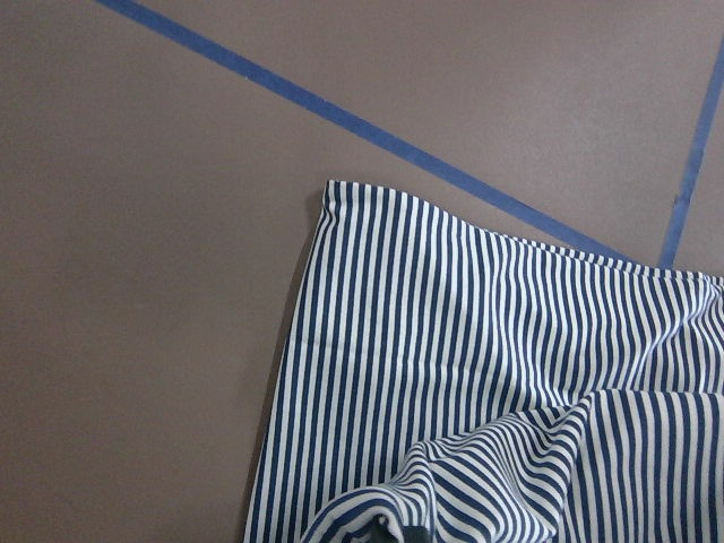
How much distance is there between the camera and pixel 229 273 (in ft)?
0.88

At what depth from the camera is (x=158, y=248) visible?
26.4 centimetres

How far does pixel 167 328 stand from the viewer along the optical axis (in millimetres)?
259

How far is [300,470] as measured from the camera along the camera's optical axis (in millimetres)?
259

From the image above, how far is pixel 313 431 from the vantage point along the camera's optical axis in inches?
10.34

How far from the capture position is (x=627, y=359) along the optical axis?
29.4 cm

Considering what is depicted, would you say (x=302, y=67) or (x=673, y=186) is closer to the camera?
(x=302, y=67)

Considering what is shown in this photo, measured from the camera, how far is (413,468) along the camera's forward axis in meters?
0.23

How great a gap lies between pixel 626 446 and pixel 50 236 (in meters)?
0.32

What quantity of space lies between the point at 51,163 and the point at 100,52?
0.210 feet

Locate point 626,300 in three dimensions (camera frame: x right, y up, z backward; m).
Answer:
(0.151, -0.015, -0.301)

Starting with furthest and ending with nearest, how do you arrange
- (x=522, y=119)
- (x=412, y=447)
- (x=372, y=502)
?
(x=522, y=119), (x=412, y=447), (x=372, y=502)

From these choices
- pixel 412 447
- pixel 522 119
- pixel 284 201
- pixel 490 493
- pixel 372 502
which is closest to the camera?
pixel 372 502

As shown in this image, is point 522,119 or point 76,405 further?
point 522,119

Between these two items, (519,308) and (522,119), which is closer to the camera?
(519,308)

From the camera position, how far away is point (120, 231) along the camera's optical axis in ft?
0.86

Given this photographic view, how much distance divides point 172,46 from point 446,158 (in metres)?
0.16

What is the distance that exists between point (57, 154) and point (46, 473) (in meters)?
0.15

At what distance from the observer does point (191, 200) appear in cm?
27.0

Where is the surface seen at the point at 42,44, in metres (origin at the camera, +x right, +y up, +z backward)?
(-0.164, 0.118, -0.267)

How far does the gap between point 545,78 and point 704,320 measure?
0.17m

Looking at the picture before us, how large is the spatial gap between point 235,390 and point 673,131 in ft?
1.00

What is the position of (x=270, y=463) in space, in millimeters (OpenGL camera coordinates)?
(-45, -92, -257)
